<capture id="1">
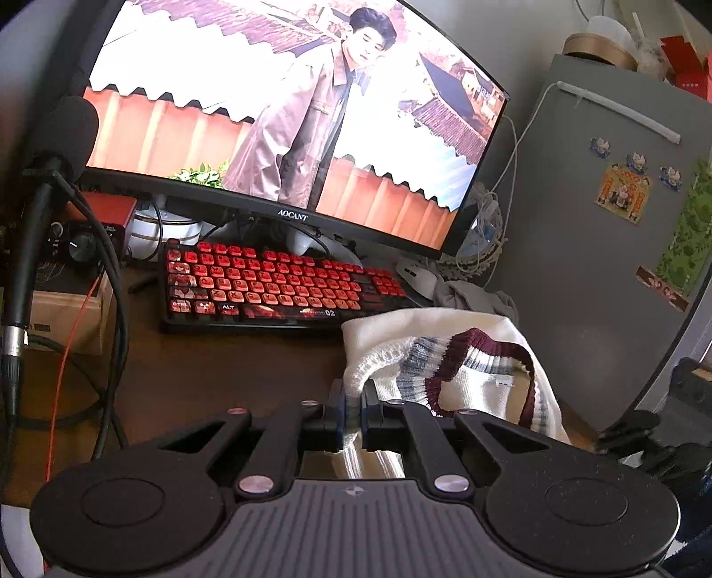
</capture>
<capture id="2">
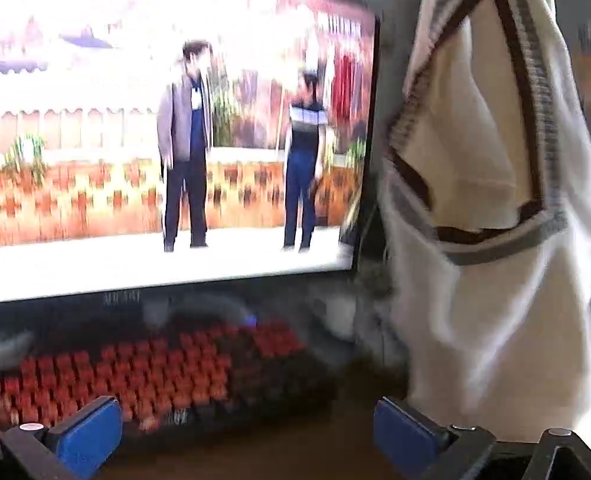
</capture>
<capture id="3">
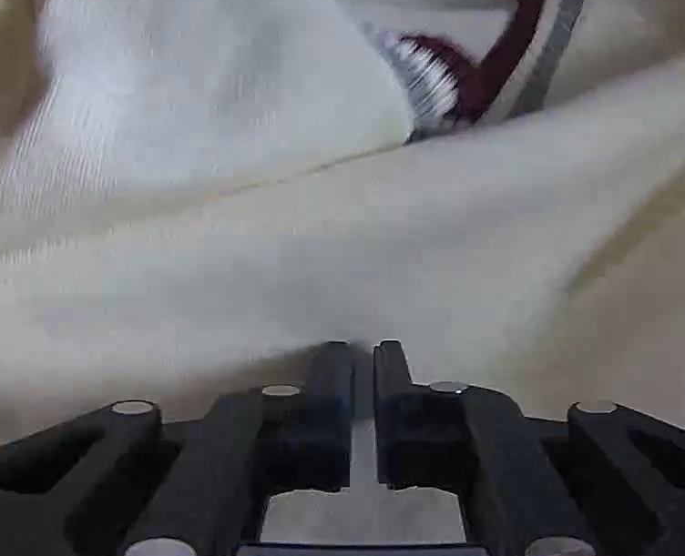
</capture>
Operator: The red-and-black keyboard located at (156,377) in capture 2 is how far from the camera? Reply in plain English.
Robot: Relative to the camera, the red-and-black keyboard located at (156,377) in capture 2 sits at a depth of 15.3 inches.
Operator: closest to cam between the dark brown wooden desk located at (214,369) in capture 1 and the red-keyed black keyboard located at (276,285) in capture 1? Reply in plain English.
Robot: Out of the dark brown wooden desk located at (214,369) in capture 1 and the red-keyed black keyboard located at (276,285) in capture 1, closest to the camera is the dark brown wooden desk.
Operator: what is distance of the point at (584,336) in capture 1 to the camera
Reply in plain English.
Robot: By my estimate, the point at (584,336) in capture 1 is 19.1 inches from the camera.
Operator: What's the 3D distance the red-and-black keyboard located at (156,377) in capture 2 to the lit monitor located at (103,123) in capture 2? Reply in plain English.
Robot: A string stretched from the red-and-black keyboard located at (156,377) in capture 2 to the lit monitor located at (103,123) in capture 2 would measure 9.7 inches.
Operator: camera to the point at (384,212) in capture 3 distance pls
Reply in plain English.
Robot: Along the camera's viewing axis, the point at (384,212) in capture 3 is 6.1 inches out.
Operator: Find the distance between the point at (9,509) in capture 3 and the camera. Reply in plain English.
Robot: The point at (9,509) in capture 3 sits 2.6 inches from the camera.
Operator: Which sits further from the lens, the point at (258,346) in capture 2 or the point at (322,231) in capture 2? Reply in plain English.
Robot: Between the point at (322,231) in capture 2 and the point at (258,346) in capture 2, the one lying at greater depth is the point at (322,231) in capture 2.
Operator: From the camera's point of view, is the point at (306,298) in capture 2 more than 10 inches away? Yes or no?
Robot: yes
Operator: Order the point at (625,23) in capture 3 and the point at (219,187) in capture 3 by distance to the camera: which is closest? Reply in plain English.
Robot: Of the point at (625,23) in capture 3 and the point at (219,187) in capture 3, the shallower in depth is the point at (219,187) in capture 3.
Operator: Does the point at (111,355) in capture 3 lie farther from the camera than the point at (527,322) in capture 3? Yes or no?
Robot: no
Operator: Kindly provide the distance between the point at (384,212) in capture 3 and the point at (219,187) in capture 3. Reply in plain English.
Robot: A string stretched from the point at (384,212) in capture 3 to the point at (219,187) in capture 3 would measure 1.5 inches.
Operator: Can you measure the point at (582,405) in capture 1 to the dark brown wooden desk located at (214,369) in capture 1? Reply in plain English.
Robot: In the real scene, the point at (582,405) in capture 1 and the dark brown wooden desk located at (214,369) in capture 1 are separated by 22.8 inches, point to point.
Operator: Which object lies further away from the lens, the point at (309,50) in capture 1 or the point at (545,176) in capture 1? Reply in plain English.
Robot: As for the point at (309,50) in capture 1 and the point at (545,176) in capture 1, the farther away is the point at (545,176) in capture 1.
